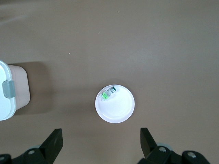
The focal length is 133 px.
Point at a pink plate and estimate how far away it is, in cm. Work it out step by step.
Location: (118, 110)
Opposite edges: (95, 104), (134, 104)
Size in the image = 134 − 95 = 39 px
True size ≈ 18.7 cm
Depth = focal length × true size ÷ size in the image = 133 × 18.7 ÷ 39 = 63.8 cm
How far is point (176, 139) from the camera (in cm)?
63.6
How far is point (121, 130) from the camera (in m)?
0.646
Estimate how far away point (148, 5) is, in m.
0.583
